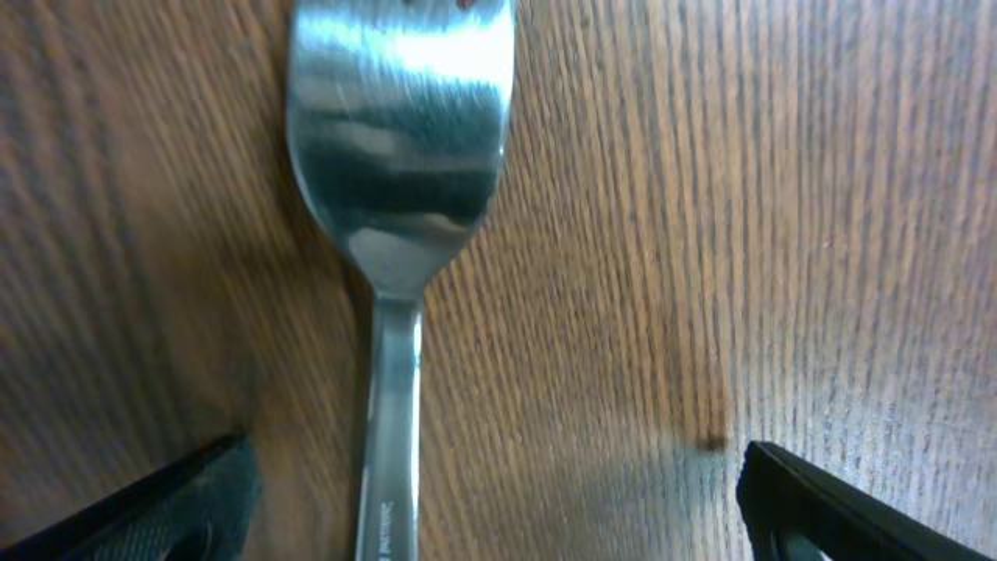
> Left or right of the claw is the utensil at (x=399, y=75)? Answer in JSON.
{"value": "left"}
